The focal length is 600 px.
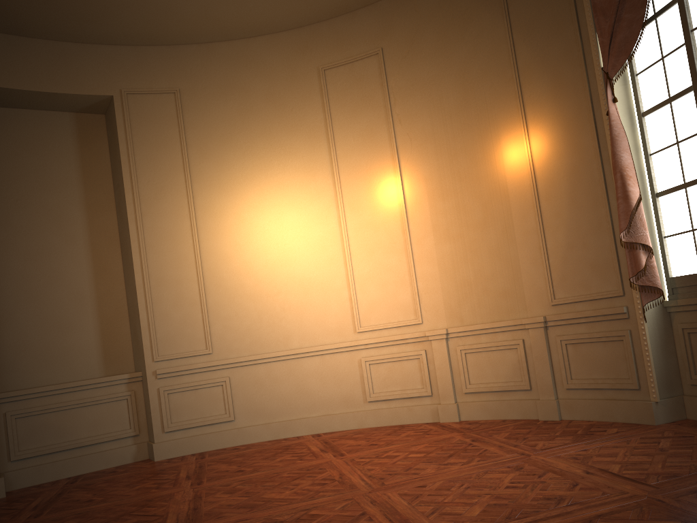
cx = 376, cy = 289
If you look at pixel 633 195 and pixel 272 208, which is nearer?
pixel 633 195

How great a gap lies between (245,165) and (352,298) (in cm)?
182

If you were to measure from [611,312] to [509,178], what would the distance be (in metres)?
1.51

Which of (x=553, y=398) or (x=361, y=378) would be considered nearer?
(x=553, y=398)

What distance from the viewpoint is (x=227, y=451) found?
232 inches

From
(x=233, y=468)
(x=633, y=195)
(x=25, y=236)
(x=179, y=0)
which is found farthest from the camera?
(x=25, y=236)

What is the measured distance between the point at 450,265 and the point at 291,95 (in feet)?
8.26

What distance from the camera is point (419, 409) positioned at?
593cm

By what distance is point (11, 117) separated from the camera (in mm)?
6131

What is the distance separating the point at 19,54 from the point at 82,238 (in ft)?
6.01

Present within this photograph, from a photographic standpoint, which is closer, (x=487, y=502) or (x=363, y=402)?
(x=487, y=502)

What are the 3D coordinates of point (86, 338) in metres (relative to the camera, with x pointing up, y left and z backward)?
(-0.51, 3.00, -6.25)

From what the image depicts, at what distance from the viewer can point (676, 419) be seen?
4450 millimetres

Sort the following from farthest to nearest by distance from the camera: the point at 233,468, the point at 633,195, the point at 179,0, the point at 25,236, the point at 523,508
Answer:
the point at 25,236
the point at 179,0
the point at 233,468
the point at 633,195
the point at 523,508

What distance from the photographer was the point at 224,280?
20.7ft

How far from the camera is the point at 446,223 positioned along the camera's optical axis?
5.80m

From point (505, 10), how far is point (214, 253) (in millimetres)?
3646

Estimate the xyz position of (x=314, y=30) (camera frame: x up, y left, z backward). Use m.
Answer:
(2.74, 0.65, -6.39)

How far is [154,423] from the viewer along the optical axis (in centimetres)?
599

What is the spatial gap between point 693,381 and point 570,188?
5.67ft

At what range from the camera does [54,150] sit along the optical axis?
249 inches

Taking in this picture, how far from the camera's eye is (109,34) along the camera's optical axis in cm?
603

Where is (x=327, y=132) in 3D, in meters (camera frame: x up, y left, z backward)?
(1.64, 0.51, -6.33)
